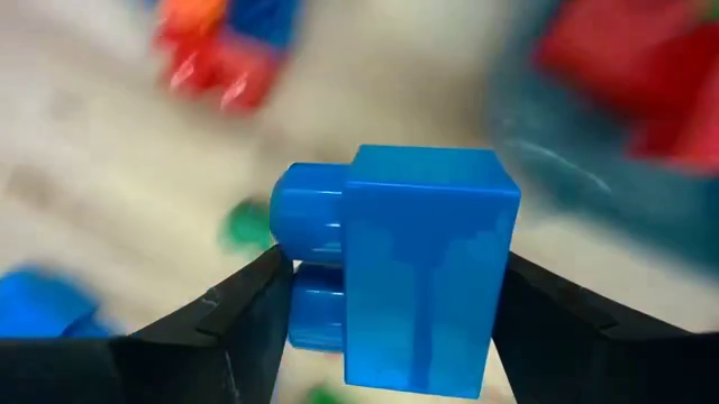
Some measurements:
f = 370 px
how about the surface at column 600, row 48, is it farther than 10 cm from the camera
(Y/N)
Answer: Y.
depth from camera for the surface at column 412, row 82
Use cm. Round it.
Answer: 23
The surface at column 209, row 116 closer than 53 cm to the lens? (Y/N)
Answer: Y.
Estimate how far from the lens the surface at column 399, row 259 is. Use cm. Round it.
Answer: 8
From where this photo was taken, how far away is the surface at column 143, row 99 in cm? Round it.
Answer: 24
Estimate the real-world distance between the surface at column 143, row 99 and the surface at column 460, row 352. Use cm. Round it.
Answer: 25
